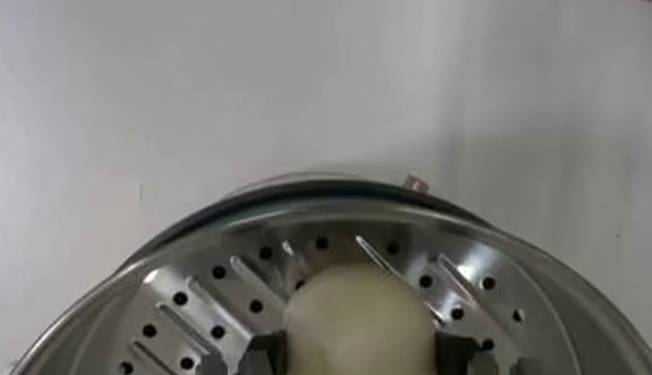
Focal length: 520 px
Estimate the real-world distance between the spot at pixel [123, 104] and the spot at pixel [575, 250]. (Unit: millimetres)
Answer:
approximately 380 mm
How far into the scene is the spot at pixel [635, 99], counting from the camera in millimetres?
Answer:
approximately 423 mm
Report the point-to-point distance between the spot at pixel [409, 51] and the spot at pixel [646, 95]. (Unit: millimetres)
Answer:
approximately 204 mm
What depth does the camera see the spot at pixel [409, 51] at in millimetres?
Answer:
approximately 402 mm
